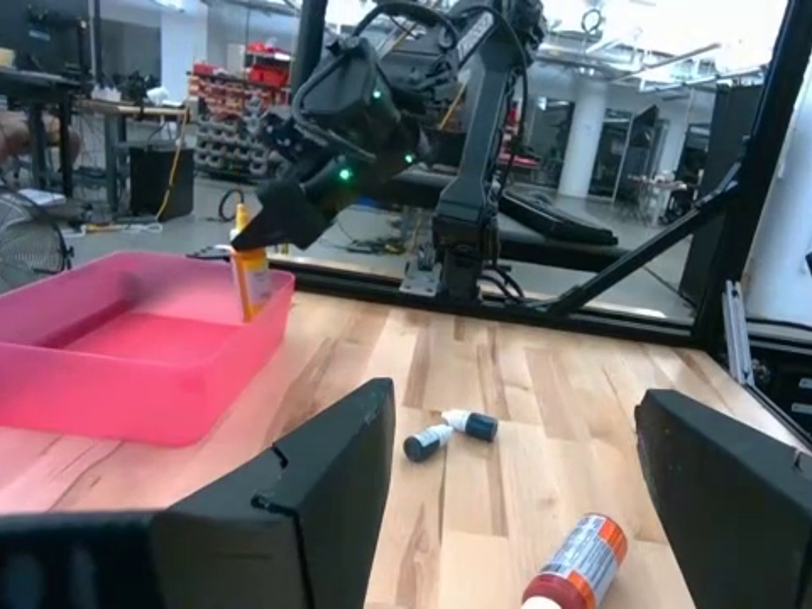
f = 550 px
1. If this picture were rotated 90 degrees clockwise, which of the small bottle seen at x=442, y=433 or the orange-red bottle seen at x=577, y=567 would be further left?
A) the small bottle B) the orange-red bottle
B)
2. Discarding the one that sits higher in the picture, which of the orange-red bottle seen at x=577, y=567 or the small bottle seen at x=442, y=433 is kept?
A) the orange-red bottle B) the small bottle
A)
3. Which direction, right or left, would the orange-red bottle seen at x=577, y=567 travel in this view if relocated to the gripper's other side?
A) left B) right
A)
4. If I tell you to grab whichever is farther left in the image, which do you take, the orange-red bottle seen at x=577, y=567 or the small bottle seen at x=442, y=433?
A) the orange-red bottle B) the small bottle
B)
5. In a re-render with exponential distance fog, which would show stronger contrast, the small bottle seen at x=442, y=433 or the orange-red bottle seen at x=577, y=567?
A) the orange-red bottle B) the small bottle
A)
